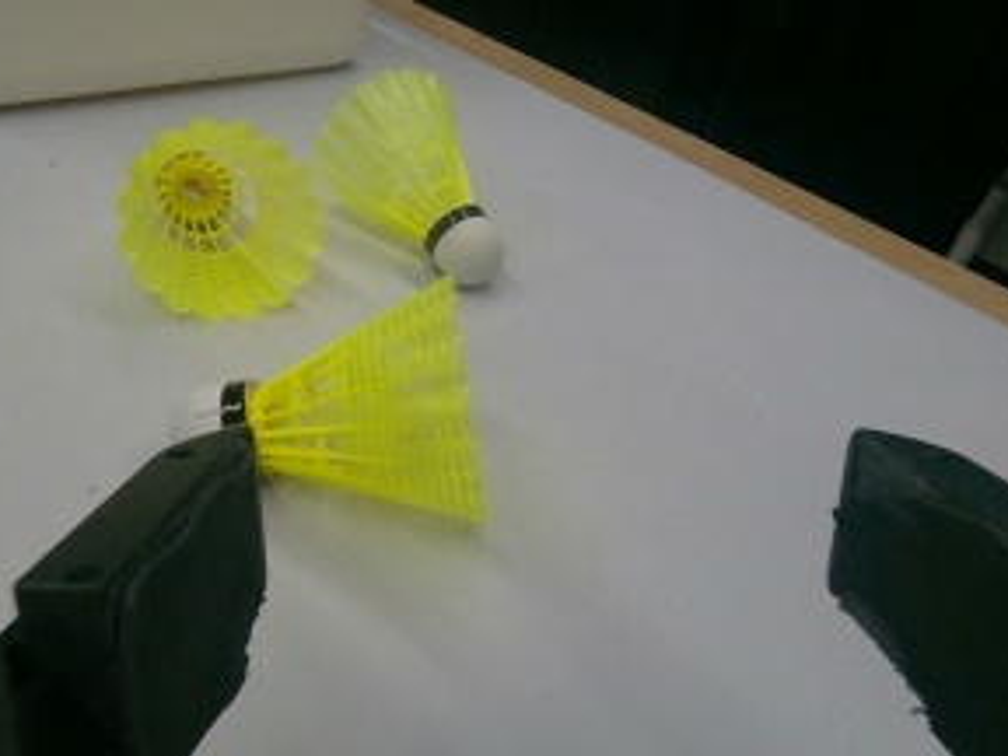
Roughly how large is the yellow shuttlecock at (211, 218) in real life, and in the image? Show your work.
Real size ≈ 6.2 cm
Opposite edges: (124, 218), (320, 218)
Size in pixels = 320 − 124 = 196 px
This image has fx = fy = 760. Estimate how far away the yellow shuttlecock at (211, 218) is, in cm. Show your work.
Depth = focal length × real size ÷ size in pixels = 760 × 6.2 ÷ 196 = 24.0 cm
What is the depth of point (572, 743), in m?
0.168
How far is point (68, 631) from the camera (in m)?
0.062
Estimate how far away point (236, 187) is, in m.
0.255
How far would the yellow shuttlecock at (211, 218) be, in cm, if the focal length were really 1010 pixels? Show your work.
Depth = focal length × real size ÷ size in pixels = 1010 × 6.2 ÷ 196 = 31.9 cm
